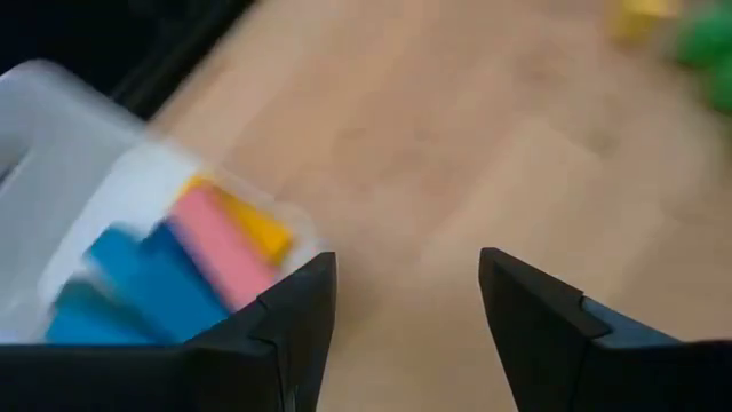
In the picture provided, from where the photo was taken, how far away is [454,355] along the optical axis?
20.1 centimetres

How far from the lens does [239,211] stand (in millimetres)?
220

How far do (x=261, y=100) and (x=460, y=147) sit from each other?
0.452 ft

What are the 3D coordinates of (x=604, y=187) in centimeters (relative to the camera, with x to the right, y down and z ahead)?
(13.3, -1.3, 20.9)

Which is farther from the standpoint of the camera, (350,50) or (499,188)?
(350,50)

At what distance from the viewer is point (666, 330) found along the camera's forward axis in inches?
7.43

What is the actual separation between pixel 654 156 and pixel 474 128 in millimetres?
101

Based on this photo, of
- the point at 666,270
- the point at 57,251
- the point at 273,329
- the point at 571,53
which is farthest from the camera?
the point at 57,251

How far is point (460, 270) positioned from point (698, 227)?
5.05 inches

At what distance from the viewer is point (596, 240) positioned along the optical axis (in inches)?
7.99

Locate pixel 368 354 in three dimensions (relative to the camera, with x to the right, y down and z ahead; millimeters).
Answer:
(0, 81, 207)

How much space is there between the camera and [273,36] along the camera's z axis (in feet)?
0.87

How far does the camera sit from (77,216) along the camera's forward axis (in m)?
0.25

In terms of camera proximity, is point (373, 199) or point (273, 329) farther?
point (373, 199)

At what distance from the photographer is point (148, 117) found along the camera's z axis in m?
0.26

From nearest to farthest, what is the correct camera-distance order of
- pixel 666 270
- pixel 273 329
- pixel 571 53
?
1. pixel 273 329
2. pixel 666 270
3. pixel 571 53

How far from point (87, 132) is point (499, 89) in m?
0.26

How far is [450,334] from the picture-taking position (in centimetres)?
20.3

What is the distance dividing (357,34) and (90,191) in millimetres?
213

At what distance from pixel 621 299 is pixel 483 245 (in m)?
0.08

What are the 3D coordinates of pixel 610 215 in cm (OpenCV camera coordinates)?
(13.4, 0.3, 20.5)

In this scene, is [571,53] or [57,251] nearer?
[571,53]

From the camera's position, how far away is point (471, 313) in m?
0.20
